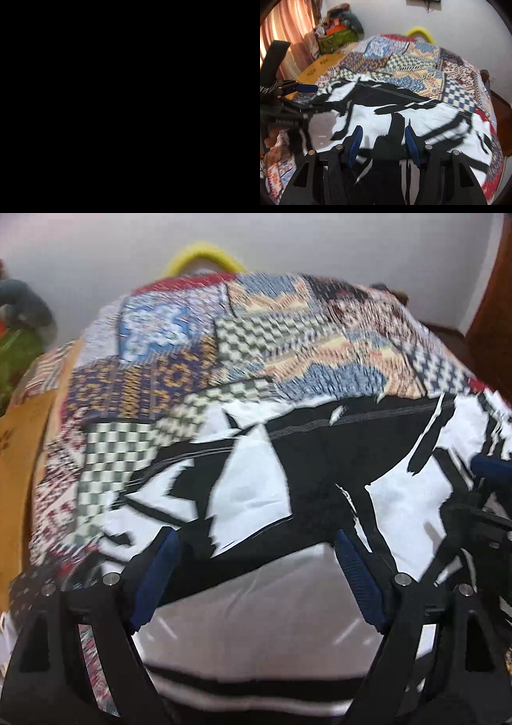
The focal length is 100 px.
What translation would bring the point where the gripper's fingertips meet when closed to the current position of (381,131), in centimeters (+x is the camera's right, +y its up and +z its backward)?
(-0.3, -0.5, -1.6)

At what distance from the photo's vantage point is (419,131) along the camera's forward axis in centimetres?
13.5

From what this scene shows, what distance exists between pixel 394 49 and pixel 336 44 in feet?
3.710

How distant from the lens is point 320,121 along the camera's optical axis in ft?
0.585

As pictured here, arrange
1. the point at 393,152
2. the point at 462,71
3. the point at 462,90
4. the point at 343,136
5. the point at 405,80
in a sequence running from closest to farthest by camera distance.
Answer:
1. the point at 393,152
2. the point at 343,136
3. the point at 462,90
4. the point at 405,80
5. the point at 462,71

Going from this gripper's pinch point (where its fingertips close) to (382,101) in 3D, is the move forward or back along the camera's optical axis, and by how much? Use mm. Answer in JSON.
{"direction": "forward", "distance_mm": 46}

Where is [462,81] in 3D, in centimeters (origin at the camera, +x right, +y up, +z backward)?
(31.8, 9.3, -28.5)

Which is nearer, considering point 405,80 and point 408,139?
point 408,139

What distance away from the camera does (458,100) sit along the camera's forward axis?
0.576 ft

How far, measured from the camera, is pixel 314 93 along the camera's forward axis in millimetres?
291

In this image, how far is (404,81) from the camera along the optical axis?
0.274 metres

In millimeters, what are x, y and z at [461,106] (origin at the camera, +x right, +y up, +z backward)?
(177, -3, -167)

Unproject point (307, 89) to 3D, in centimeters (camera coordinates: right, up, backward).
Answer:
(-16.9, 3.3, -16.7)

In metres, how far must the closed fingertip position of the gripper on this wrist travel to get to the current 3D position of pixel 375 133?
0.024

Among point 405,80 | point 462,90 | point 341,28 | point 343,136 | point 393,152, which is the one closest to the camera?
point 393,152

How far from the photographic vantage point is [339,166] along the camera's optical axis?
5.1cm

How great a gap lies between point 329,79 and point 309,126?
11.33 inches

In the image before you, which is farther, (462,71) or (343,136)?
(462,71)

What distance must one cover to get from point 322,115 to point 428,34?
132.0cm

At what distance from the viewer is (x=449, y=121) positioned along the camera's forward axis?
0.131 meters

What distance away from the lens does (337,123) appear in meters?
0.170

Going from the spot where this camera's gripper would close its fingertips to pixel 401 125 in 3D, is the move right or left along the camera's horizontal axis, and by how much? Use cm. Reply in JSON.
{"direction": "right", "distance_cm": 2.7}

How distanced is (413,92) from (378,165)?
0.140 metres

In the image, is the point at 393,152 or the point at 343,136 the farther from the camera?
the point at 343,136

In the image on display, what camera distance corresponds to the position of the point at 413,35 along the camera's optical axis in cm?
96.9

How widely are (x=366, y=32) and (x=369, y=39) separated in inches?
39.63

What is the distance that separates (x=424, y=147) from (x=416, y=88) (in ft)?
0.567
